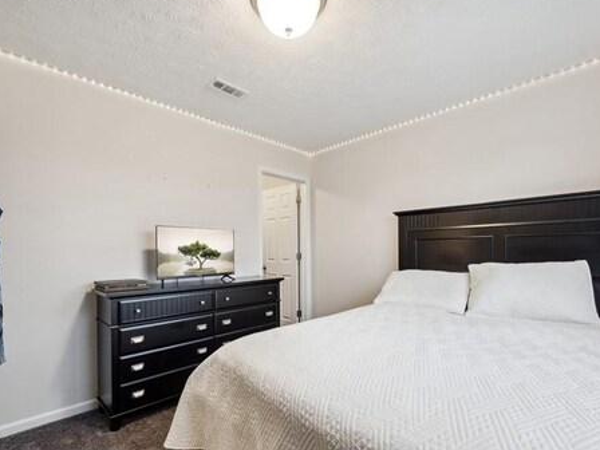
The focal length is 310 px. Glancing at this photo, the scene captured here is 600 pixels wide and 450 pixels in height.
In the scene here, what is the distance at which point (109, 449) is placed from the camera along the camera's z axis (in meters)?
1.73

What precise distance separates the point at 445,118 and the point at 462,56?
2.79ft

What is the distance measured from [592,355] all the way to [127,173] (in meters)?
3.06

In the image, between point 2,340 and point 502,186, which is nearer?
point 2,340

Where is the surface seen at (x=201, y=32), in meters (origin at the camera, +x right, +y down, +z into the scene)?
(-0.58, -1.11, 1.87)

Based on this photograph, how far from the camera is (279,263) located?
440cm

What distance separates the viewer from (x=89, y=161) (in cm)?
234

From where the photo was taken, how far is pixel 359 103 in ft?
9.08

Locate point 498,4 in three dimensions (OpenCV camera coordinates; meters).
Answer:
(1.03, -1.13, 1.68)

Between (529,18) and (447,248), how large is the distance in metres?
1.65

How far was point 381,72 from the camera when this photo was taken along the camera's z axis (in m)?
2.30

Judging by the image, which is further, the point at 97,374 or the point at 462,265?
the point at 462,265

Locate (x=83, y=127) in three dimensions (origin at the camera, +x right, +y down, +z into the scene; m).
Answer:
(-1.63, -0.72, 2.34)

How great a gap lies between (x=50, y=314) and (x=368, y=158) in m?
3.20

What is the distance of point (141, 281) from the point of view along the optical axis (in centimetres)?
233

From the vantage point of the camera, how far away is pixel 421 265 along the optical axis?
2.88 m

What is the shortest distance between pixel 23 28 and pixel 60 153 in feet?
2.44

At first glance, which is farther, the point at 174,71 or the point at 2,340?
the point at 174,71

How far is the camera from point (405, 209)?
316cm

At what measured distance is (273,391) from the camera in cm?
101

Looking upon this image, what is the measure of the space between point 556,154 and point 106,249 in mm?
3505
